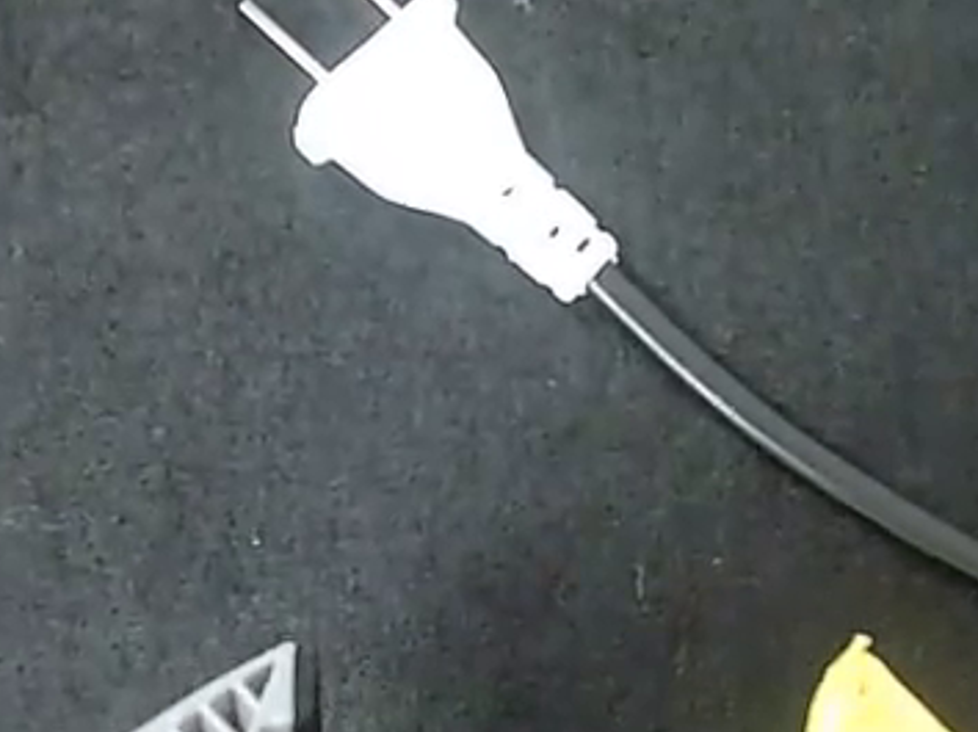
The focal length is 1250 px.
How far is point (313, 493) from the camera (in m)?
0.15
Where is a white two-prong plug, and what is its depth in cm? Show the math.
Position in the image: (413, 111)
Edges: (356, 178), (499, 83)
Apparent span = sqrt((499 - 356)**2 + (178 - 83)**2) = 172 px
Actual span ~ 2.1 cm
Depth = focal length * actual span / apparent span = 1250 * 2.1 / 172 = 15.3 cm
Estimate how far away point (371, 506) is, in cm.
15.2
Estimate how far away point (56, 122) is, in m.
0.16
